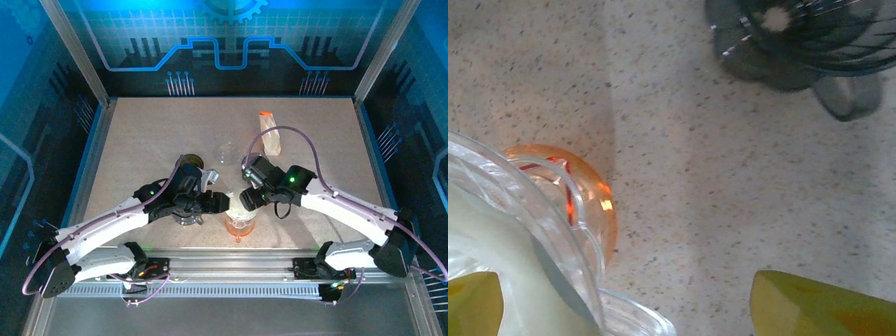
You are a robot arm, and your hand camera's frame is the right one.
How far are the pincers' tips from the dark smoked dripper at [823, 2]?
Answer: approximately 20.8 cm
